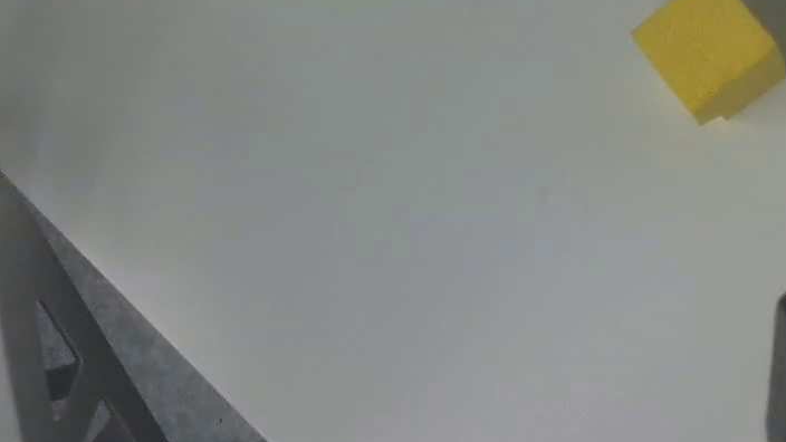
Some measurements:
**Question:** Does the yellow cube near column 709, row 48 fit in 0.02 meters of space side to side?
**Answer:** No.

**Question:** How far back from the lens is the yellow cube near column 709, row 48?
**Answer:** It's 0.321 meters away.

